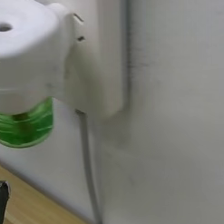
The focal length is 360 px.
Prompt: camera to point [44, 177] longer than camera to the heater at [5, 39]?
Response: yes

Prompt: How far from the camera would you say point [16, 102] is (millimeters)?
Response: 189 mm

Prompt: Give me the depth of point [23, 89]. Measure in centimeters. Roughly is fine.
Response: 19 cm

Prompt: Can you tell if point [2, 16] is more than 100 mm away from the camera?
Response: yes

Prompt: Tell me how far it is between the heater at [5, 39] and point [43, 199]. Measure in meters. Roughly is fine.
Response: 0.31 m

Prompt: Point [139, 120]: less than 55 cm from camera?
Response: yes

